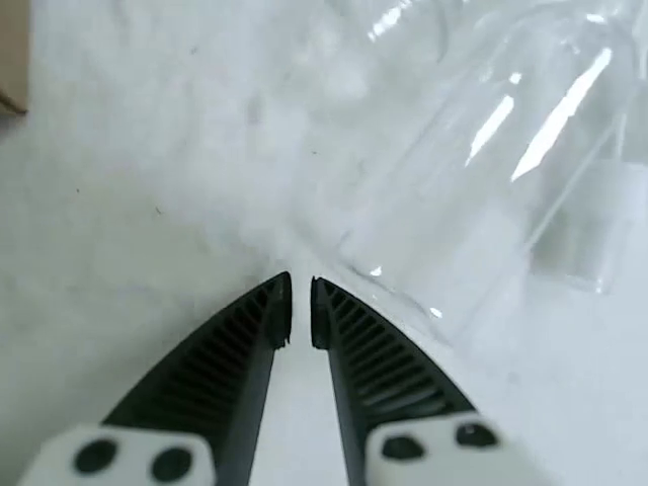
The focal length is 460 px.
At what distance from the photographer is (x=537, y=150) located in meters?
0.163

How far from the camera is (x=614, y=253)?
17.8cm

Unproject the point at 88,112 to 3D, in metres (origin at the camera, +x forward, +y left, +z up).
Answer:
(0.126, 0.067, 0.036)

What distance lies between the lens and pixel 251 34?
0.138 metres

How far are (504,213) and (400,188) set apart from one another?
41 millimetres

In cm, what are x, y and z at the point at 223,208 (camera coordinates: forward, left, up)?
(13.4, 3.3, 1.0)

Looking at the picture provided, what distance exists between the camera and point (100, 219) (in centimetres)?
12.6

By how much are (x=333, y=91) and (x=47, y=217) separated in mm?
89

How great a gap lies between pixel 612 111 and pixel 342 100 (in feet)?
0.342

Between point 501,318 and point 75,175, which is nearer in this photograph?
point 75,175

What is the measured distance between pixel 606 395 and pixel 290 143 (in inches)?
6.33

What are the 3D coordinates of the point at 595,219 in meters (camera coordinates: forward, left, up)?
(0.172, -0.098, 0.009)

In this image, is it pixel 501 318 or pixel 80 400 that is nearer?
pixel 80 400

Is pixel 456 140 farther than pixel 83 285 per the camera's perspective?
Yes

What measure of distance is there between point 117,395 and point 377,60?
0.127m

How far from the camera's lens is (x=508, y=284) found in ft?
0.548

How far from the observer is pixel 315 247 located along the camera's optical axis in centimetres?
14.2

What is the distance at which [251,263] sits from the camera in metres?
0.137

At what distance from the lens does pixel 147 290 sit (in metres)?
0.129

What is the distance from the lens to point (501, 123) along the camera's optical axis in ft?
0.522

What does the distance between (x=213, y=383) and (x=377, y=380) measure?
0.111 ft
